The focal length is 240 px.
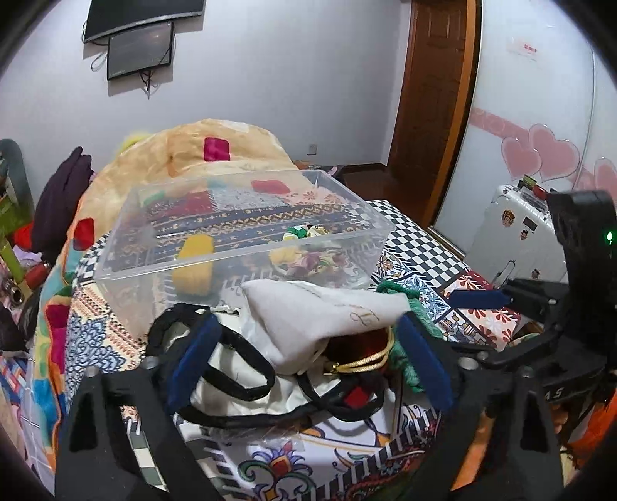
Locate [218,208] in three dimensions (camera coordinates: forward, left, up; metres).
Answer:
(0.310, 0.126, 0.056)

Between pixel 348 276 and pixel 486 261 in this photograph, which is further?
pixel 486 261

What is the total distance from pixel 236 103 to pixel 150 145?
3.095 ft

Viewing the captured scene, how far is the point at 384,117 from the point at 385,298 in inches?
90.87

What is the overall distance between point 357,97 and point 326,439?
6.916 ft

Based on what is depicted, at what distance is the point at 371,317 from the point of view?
11.5 cm

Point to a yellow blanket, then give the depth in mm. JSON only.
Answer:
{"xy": [201, 154], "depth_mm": 612}

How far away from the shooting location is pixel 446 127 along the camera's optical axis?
147.8cm

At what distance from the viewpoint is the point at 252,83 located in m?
1.215

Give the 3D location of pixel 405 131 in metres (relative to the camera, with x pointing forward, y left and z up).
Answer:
(1.858, -0.889, 1.078)

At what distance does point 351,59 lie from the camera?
1391mm

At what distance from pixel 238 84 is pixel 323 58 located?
66.2 cm

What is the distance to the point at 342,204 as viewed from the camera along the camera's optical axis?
28.4 cm

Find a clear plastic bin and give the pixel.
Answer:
(247,227)

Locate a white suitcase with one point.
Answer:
(513,220)

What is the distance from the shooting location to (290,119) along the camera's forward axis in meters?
1.526

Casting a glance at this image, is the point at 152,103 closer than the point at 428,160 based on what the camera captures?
Yes

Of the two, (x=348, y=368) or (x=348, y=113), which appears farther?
(x=348, y=113)

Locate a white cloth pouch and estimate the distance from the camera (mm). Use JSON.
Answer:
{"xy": [320, 316], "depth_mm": 107}

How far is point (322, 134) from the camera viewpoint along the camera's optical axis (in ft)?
5.703

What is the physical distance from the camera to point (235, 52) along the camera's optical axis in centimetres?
101.9
